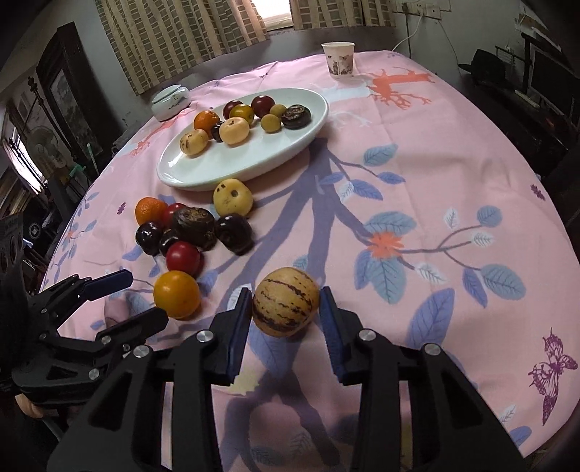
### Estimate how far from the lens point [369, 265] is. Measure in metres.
0.152

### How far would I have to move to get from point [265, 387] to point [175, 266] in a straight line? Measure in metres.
0.119

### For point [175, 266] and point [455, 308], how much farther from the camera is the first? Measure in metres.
0.060

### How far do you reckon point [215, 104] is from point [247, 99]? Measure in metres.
0.188

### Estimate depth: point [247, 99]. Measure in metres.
0.349

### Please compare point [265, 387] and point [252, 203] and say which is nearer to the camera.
point [265, 387]

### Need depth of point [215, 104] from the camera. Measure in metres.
0.474

